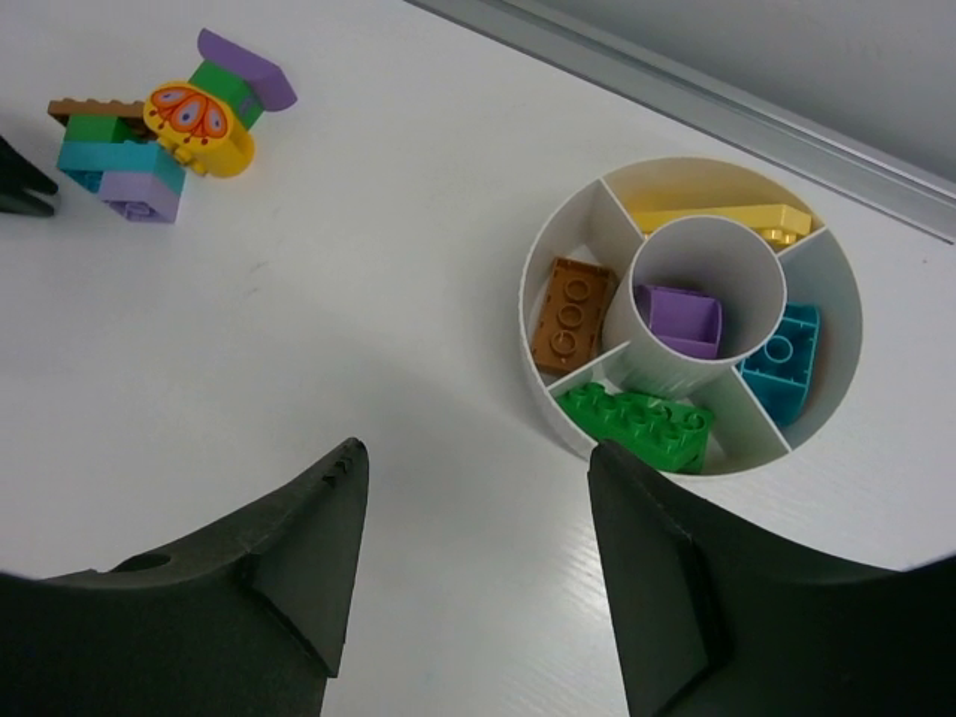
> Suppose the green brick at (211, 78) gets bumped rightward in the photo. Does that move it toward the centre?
yes
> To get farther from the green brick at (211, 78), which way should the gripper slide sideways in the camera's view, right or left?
right
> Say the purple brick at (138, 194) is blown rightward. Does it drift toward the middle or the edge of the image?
the middle
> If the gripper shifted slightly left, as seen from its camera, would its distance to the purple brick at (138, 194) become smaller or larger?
smaller
